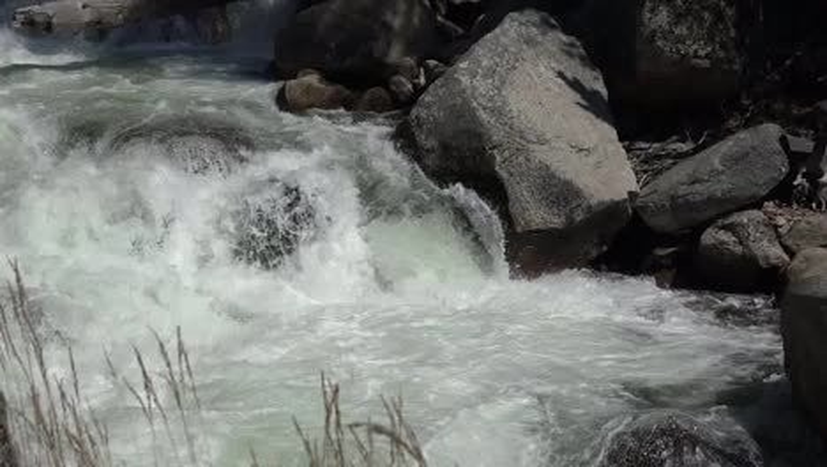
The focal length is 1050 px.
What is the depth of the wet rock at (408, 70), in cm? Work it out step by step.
Endpoints: (408, 56), (408, 79)
True span ≈ 19.0 cm
Apparent span = 79 - 56 = 23 px
Depth = focal length × true span / apparent span = 1050 × 19.0 / 23 = 867.4 cm
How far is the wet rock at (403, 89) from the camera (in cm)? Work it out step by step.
Endpoints: (402, 75), (402, 105)
True span ≈ 23.8 cm
Apparent span = 105 - 75 = 30 px
Depth = focal length × true span / apparent span = 1050 × 23.8 / 30 = 833.0 cm
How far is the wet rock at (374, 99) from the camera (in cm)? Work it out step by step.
Endpoints: (353, 106), (395, 106)
True span ≈ 32.9 cm
Apparent span = 395 - 353 = 42 px
Depth = focal length × true span / apparent span = 1050 × 32.9 / 42 = 822.5 cm
